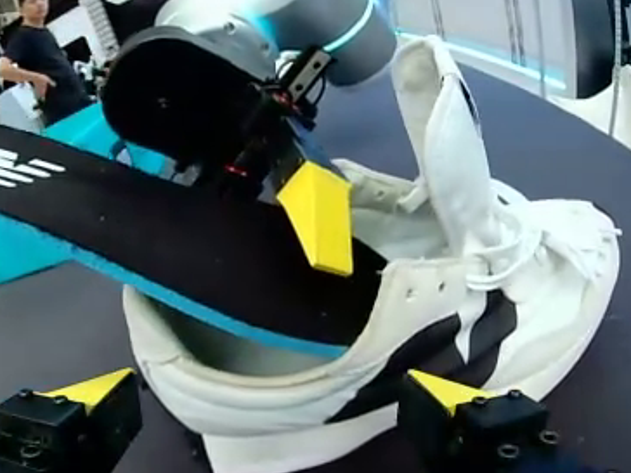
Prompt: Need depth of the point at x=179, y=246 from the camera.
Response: Somewhere near 106 mm.

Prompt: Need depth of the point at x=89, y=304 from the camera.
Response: Somewhere near 319 mm.

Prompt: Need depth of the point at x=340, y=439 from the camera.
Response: Somewhere near 161 mm.

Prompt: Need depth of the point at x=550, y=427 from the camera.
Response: Somewhere near 150 mm.

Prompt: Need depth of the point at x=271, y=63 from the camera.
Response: Somewhere near 263 mm.

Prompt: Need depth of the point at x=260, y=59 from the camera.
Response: Somewhere near 252 mm.

